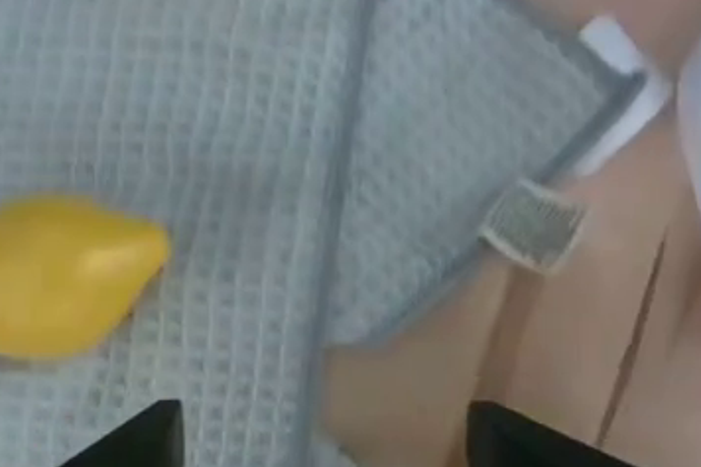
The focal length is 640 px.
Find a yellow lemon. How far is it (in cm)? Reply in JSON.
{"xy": [56, 261], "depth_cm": 15.6}
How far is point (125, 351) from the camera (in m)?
0.185
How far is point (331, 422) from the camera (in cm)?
19.9
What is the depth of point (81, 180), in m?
0.194
